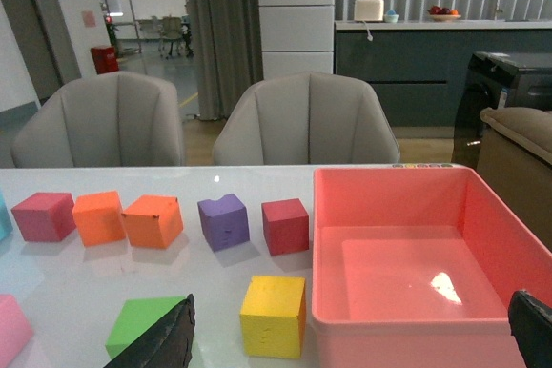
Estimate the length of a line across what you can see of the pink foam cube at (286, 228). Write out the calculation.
Physical span ≈ 8.0 cm
Endpoints: (283, 200), (289, 252)
Apparent span = sqrt((289 - 283)^2 + (252 - 200)^2) = 52 px
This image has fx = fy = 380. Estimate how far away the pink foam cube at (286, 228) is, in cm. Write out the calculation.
Distance = focal length * physical span / apparent span = 380 * 8.0 / 52 = 58.5 cm
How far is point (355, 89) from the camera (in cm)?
102.7
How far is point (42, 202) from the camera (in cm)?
60.2
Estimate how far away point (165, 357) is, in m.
0.082
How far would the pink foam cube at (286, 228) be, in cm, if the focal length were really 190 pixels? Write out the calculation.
Distance = focal length * physical span / apparent span = 190 * 8.0 / 52 = 29.2 cm
